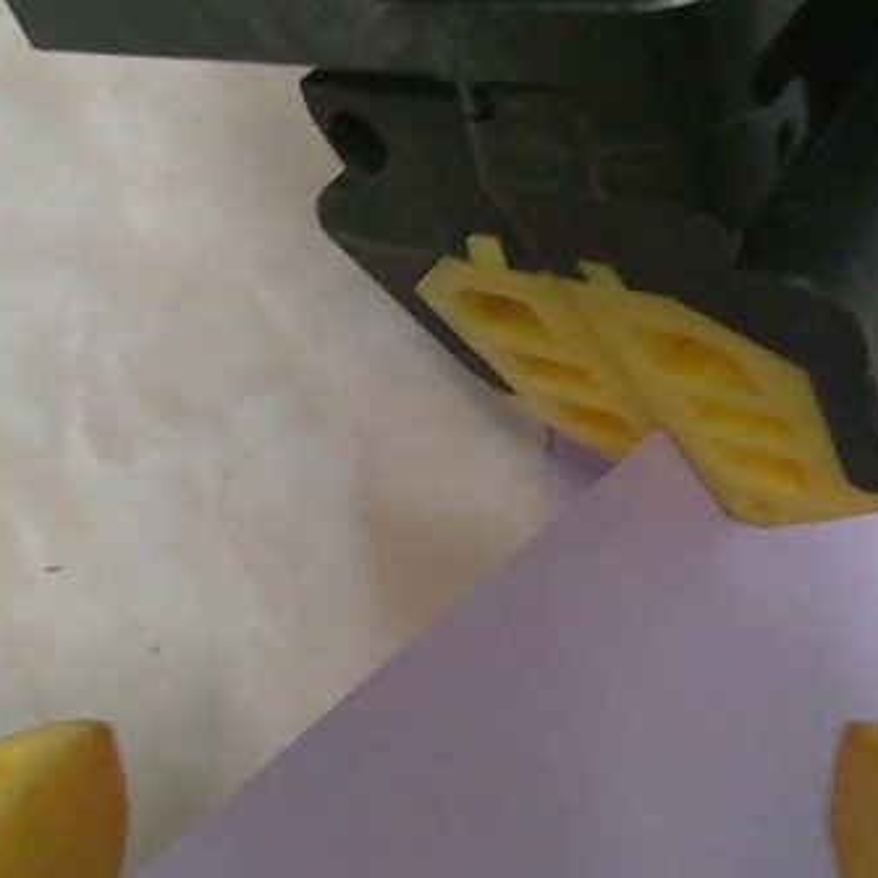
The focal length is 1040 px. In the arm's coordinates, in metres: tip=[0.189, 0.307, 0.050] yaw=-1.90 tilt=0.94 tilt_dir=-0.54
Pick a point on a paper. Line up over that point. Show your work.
Paper: at (564, 805)
Going straight down, the gripper lands at: (389, 811)
Offset right in the picture ≈ 0.019 m
Offset up in the picture ≈ 0.000 m
Picture right, in the arm's axes = (cos(yaw), sin(yaw)) = (cos(-1.90), sin(-1.90)) = (-0.323, -0.946)
Picture up, in the arm's axes = (-sin(yaw), cos(yaw)) = (0.946, -0.323)
Move = offset right × picture right + offset up × picture up = 0.019 × (-0.323, -0.946) + 0.000 × (0.946, -0.323) = (-0.006, -0.018) m
Target = tip + move = (0.189, 0.307) + (-0.006, -0.018) = (0.183, 0.289) m
Length of the move = √((-0.006)² + (-0.018)²) = 0.019 m
Lined up already (within 0.02 m)? 0.019 < 0.02, so yes
